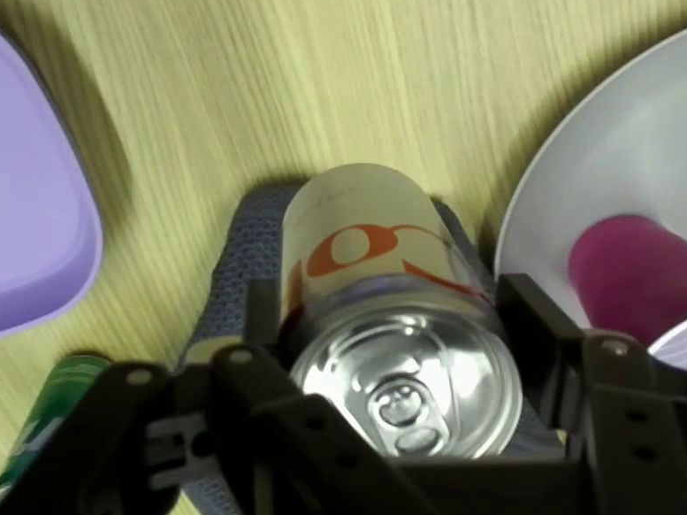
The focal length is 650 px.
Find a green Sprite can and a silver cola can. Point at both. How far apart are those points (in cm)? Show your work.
Green Sprite can: pixel (73, 373), depth ~ 40.4 cm
Silver cola can: pixel (392, 332), depth ~ 14.5 cm
Difference across the image ~ 16.0 cm
Depth difference = 40.4 - 14.5 = 25.9 cm
Distance = sqrt(difference across the image**2 + depth difference**2) = sqrt(16.0**2 + 25.9**2) = 30.4 cm
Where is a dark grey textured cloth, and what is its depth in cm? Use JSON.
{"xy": [250, 254], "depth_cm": 35.2}
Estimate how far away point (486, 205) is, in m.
0.367
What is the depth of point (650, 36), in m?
0.326
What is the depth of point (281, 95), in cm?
34.4
